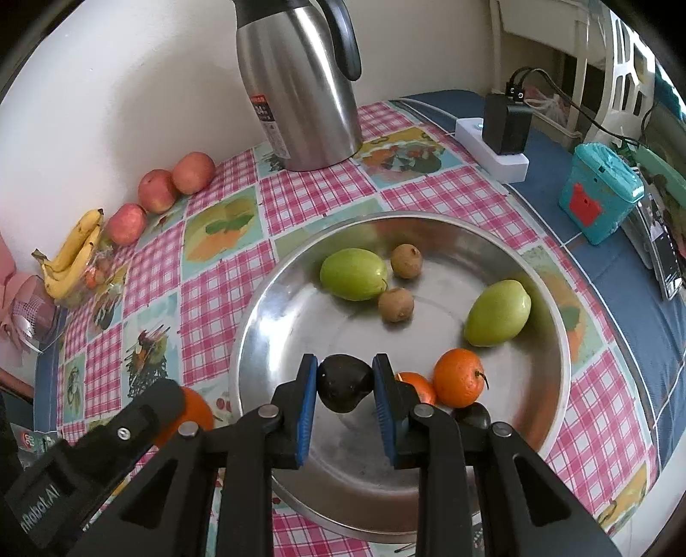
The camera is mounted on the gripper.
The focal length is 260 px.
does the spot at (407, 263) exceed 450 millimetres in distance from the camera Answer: No
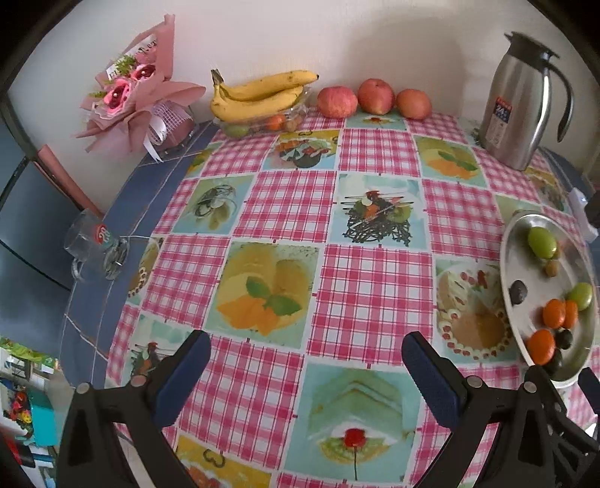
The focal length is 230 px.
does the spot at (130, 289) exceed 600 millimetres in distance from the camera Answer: No
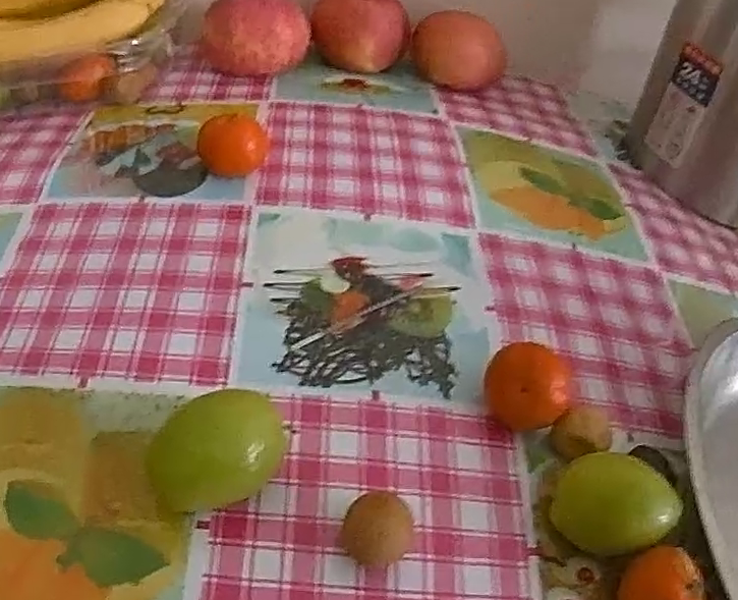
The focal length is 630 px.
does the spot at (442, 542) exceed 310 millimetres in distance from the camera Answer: No
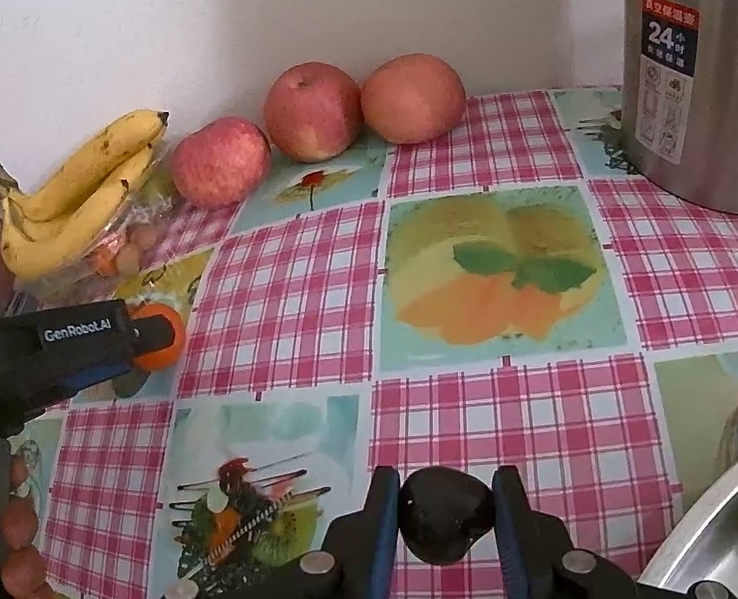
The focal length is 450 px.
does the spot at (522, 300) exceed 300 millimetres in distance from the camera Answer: No
